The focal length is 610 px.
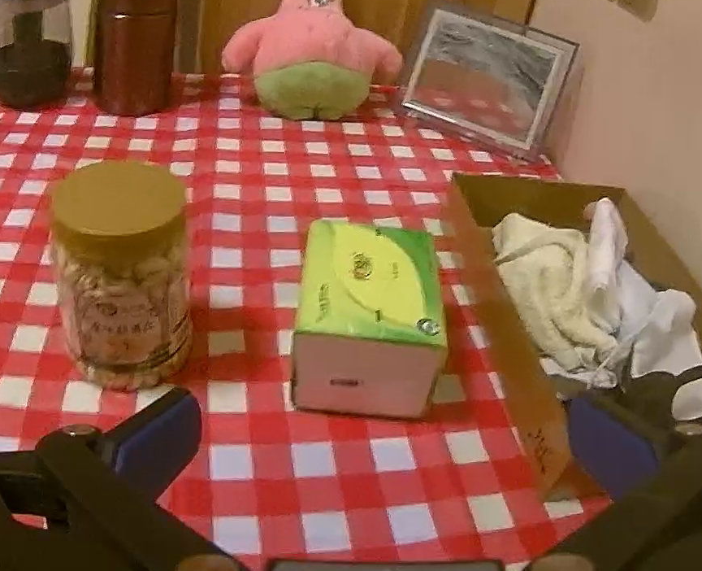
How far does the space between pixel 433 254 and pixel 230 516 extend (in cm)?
23.8

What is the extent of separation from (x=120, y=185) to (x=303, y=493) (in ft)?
0.755

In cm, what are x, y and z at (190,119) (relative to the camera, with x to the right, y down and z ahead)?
(-20.8, -21.0, 74.1)

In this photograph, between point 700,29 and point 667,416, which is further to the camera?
point 700,29

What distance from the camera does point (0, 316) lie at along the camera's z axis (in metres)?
0.435

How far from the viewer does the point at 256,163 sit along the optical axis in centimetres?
67.8

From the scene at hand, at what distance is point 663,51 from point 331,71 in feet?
1.325

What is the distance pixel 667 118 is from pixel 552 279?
0.899ft

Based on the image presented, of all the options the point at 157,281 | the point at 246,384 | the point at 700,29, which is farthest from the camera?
the point at 700,29

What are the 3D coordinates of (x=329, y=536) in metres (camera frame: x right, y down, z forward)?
(-0.014, 0.153, 0.347)

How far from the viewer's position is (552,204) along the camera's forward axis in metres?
0.630

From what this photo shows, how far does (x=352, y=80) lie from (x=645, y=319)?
0.492 m

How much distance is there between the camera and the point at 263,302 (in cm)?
50.4

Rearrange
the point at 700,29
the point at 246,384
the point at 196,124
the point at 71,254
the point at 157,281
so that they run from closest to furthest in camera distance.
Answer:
the point at 71,254
the point at 157,281
the point at 246,384
the point at 700,29
the point at 196,124

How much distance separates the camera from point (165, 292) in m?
0.381

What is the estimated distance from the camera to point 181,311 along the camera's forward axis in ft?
1.353

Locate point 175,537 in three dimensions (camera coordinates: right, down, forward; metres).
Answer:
(-0.022, 0.031, 0.067)

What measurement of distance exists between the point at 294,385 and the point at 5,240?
1.062 ft

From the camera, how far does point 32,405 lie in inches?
15.01

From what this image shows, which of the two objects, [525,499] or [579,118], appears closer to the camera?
[525,499]

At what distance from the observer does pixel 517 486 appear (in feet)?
1.281

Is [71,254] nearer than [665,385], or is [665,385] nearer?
[71,254]

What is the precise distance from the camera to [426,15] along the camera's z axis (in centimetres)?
76.7
